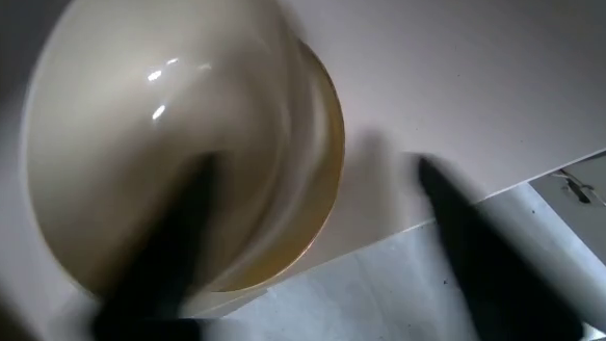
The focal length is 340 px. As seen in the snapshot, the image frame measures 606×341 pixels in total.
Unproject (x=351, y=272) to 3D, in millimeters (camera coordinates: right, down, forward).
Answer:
(85, 179, 595)

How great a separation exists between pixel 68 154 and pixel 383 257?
20.25 inches

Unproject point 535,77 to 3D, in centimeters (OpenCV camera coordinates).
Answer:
(11.7, -4.7, 17.2)

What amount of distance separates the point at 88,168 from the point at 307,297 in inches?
20.74

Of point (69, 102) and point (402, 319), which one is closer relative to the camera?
point (69, 102)

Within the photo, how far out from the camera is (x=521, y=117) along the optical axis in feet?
0.57

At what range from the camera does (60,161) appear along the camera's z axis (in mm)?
153

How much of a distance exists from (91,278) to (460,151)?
19.0 centimetres

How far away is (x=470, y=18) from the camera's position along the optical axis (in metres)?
0.19

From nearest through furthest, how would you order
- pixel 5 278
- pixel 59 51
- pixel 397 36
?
pixel 59 51, pixel 397 36, pixel 5 278

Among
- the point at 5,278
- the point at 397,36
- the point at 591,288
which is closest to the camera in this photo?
the point at 397,36

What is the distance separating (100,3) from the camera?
13.7 centimetres

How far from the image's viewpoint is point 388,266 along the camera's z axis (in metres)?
0.57

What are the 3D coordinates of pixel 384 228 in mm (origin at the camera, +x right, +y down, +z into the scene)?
(44, 31, 185)

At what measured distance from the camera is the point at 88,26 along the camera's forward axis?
0.463 ft

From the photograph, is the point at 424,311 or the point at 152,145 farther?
the point at 424,311

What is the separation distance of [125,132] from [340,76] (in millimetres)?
124

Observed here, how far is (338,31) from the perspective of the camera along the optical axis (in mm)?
211

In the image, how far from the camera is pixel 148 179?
0.17 m

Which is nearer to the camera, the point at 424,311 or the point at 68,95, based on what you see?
the point at 68,95

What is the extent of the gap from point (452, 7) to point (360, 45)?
0.05 meters

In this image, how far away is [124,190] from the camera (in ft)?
0.55

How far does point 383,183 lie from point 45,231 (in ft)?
0.54
